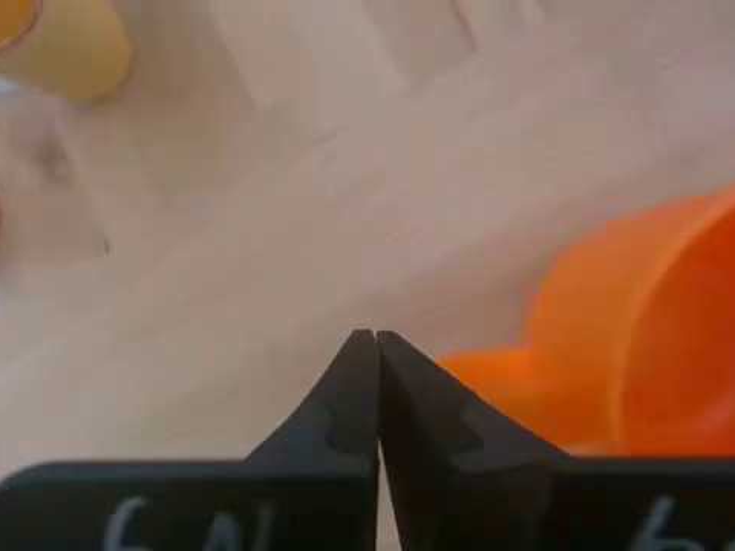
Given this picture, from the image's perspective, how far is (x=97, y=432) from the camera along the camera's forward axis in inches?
7.71

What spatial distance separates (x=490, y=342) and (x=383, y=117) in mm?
91

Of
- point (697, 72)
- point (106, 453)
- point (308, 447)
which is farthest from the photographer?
point (106, 453)

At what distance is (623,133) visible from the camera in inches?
6.94

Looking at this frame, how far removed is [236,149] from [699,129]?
16.4cm

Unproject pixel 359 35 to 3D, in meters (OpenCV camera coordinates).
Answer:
(-0.003, -0.091, 0.188)

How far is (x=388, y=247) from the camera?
18.5cm

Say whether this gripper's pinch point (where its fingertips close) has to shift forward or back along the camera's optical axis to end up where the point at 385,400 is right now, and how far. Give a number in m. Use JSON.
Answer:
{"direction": "back", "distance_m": 0.022}

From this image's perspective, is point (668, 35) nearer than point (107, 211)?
Yes

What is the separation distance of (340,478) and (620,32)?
194 mm

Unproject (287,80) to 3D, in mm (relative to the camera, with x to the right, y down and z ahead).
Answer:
(-31, -76, 191)

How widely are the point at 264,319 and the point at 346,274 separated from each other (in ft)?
0.119

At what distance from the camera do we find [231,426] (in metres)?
0.191

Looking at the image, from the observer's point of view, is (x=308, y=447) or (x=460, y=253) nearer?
(x=308, y=447)

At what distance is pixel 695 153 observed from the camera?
0.569ft

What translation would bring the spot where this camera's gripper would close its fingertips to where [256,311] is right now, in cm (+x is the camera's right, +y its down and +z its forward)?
(-4.7, -0.5, 8.1)

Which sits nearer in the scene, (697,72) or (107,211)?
(697,72)

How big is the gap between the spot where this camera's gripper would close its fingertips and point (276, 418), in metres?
0.095

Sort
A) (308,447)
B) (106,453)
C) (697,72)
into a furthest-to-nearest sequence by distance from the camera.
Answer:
(106,453) → (697,72) → (308,447)

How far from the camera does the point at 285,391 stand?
0.619 feet

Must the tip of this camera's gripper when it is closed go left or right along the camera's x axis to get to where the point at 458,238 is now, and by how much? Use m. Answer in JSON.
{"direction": "right", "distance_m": 0.029}

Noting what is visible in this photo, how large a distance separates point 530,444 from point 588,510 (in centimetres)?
2.7

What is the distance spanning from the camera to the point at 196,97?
19.6 centimetres

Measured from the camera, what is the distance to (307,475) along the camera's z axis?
3.4 centimetres

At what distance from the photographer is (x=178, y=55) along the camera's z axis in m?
0.198

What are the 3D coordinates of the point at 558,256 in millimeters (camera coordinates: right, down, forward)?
(66, -7, 178)

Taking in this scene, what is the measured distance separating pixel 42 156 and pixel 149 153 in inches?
2.00
